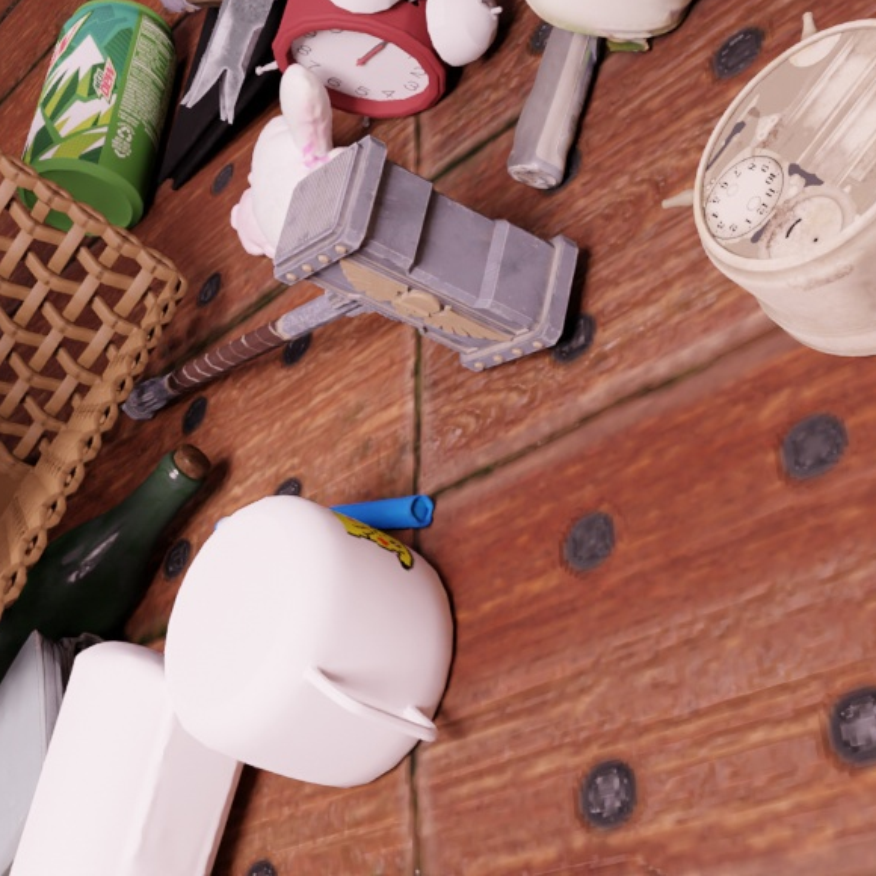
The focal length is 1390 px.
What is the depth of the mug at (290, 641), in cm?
49.1
